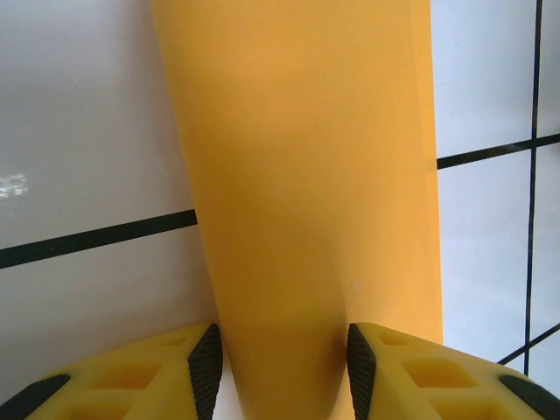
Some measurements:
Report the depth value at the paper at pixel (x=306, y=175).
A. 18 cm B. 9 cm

B

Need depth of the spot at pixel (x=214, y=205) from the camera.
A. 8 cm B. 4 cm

A

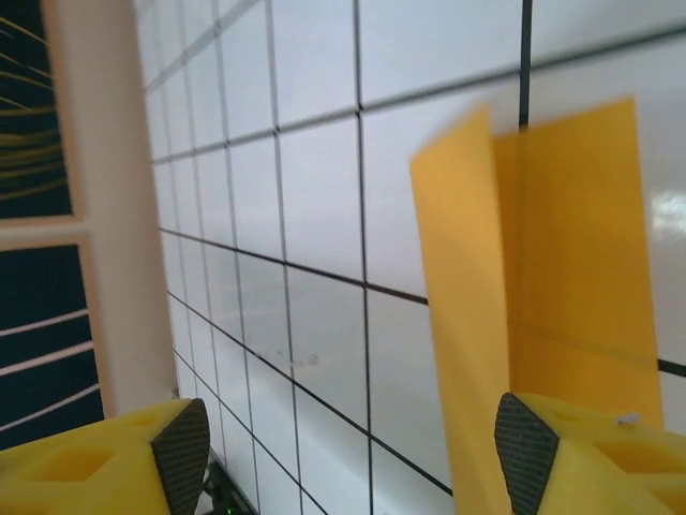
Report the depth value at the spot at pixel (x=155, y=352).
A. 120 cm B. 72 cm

B

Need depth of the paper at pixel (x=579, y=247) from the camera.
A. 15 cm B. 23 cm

A

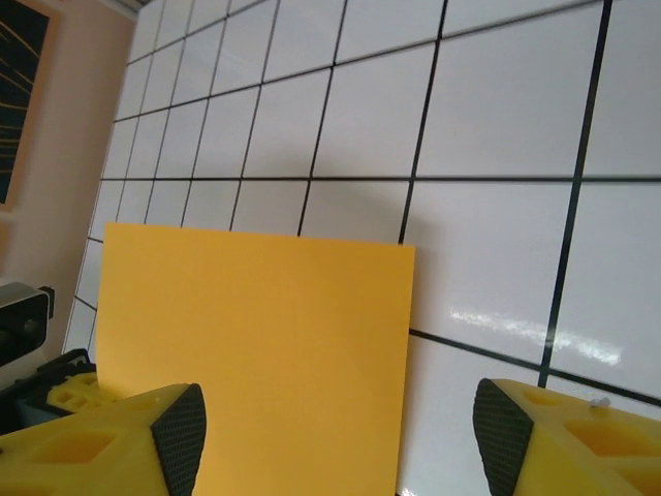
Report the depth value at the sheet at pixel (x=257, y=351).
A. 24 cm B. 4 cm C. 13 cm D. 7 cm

A

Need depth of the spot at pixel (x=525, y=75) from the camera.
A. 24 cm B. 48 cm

A

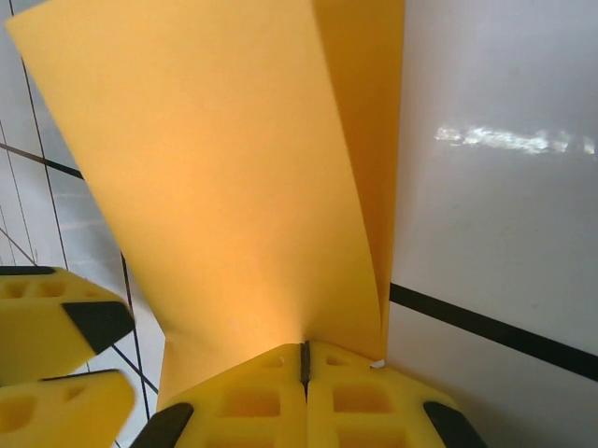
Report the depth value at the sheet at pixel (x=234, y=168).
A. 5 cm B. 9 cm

B

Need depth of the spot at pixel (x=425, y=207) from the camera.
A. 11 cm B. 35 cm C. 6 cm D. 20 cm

C

